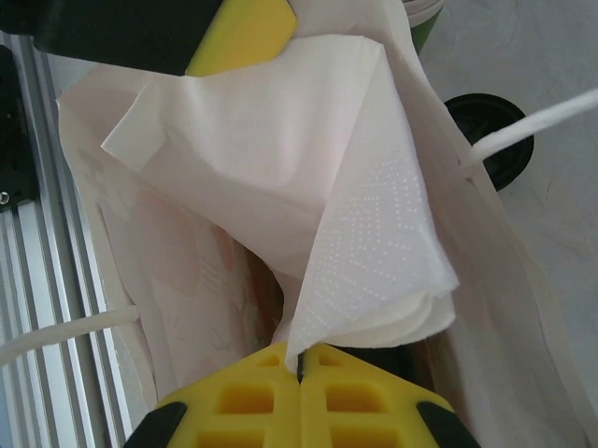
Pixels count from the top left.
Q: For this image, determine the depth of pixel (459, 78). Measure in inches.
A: Approx. 14.1 in.
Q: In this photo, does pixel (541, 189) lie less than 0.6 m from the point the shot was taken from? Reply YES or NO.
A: YES.
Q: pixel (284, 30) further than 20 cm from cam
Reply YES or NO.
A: NO.
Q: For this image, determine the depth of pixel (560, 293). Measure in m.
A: Approx. 0.319 m.
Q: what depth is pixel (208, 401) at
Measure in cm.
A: Approx. 6.4 cm.
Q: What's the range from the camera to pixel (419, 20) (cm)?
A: Approx. 26.4 cm.
